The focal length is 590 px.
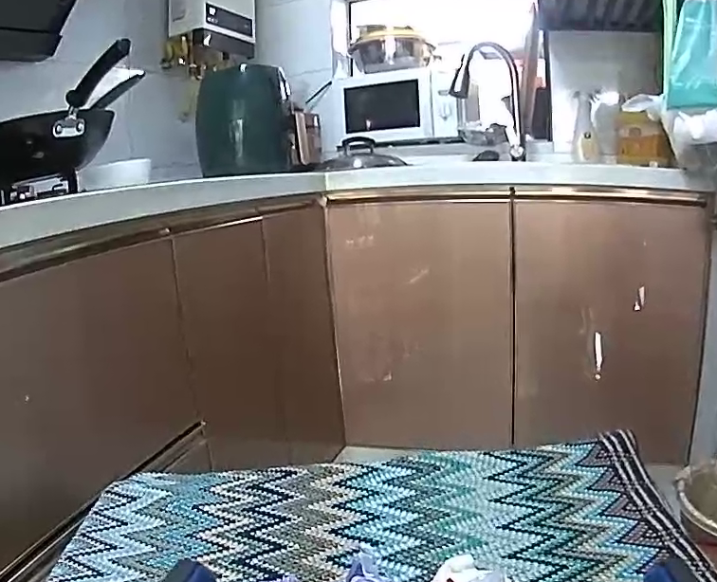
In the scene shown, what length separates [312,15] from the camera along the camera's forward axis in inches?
75.76

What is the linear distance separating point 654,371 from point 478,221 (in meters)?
0.543

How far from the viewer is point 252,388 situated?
109.9 centimetres

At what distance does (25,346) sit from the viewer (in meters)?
0.594

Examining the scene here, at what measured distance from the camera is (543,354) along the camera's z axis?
4.308 feet

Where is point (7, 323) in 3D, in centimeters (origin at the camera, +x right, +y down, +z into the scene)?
(-39.6, 1.7, 57.0)

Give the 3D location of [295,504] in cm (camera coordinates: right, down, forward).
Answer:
(-6.7, 21.1, 55.4)

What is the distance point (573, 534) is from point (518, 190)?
936 mm

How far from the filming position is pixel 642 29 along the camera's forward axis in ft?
5.127

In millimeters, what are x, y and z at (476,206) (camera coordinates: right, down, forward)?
(263, -198, 1304)

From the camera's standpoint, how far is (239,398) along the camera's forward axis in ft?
3.446

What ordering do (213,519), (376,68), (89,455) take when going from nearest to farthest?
1. (213,519)
2. (89,455)
3. (376,68)

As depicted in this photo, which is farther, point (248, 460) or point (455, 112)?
point (455, 112)

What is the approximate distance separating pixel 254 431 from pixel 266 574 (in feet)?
2.178

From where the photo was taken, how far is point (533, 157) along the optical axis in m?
1.734

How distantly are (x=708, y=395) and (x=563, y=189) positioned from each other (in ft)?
1.867

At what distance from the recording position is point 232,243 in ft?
3.397

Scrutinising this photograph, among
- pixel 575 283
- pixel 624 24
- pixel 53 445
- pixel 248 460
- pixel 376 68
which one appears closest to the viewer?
pixel 53 445

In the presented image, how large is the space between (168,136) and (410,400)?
109.7 cm

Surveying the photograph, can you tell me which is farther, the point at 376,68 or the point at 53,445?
the point at 376,68

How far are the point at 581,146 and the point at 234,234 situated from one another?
1.110 metres

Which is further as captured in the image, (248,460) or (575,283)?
(575,283)

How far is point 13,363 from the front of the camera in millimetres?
575
